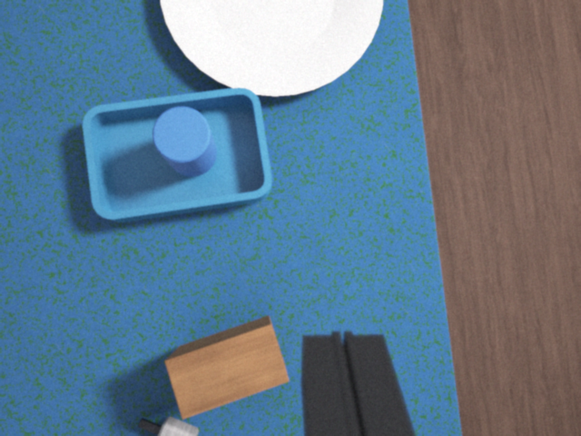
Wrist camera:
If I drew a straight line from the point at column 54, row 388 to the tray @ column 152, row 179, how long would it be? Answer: roughly 0.193 metres
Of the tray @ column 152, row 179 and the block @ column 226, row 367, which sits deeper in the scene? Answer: the tray
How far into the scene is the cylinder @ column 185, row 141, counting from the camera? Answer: roughly 0.359 metres
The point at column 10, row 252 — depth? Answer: roughly 0.405 metres
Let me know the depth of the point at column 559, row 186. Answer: roughly 1.387 metres
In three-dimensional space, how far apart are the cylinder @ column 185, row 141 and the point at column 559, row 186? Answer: roughly 1.346 metres
